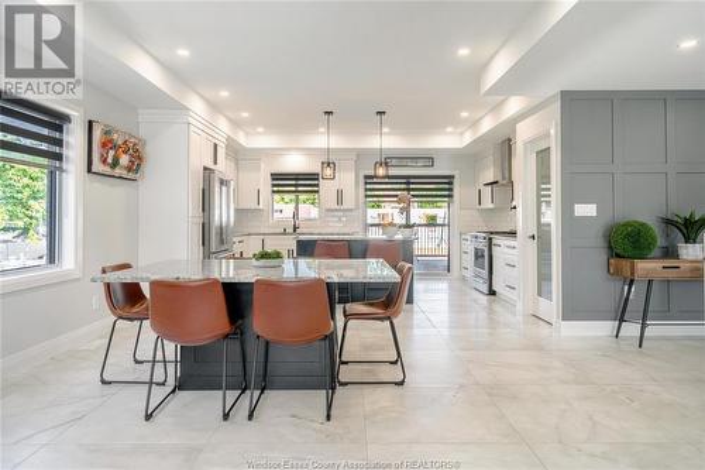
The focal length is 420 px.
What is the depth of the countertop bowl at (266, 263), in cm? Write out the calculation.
Opposite edges: (252, 263), (283, 262)
True size: about 22.3 cm
Apparent size = sqrt((283 - 252)^2 + (263 - 262)^2) = 31 px
Distance from the camera = focal length * true size / apparent size = 420 * 22.3 / 31 = 302.1 cm
